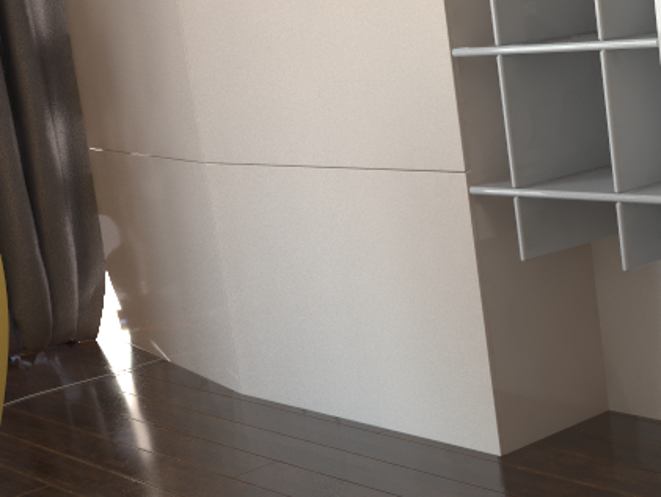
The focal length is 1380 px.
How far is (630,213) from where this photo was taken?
2.86 m

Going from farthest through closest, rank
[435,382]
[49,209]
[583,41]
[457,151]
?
[49,209]
[435,382]
[457,151]
[583,41]

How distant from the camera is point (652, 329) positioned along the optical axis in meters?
3.38

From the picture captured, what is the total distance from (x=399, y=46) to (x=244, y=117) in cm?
74

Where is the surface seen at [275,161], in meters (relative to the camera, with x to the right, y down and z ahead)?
(-0.14, -0.24, 3.88)

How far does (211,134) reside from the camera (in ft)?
13.5

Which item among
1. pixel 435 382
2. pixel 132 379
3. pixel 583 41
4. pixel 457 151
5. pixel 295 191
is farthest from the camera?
pixel 132 379

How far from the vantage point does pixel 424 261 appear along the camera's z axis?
11.3 feet

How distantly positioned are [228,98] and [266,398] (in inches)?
34.6

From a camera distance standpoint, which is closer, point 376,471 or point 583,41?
point 583,41

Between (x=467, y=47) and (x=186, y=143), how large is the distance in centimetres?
134

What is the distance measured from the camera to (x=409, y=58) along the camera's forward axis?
3319 mm

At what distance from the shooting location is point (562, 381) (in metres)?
3.46

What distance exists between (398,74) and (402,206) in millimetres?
328

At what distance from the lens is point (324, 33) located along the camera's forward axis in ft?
11.7

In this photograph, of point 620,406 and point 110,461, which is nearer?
point 620,406

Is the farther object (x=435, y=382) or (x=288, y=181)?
(x=288, y=181)

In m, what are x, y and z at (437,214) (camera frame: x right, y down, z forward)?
(0.25, -0.08, 3.36)

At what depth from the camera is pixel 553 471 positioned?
3.20 meters

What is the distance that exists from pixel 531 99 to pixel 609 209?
0.36 metres

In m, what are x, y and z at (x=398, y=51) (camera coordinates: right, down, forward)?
(0.16, -0.47, 3.35)

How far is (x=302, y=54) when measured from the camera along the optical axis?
3.67 m

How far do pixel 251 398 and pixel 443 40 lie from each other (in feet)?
4.81
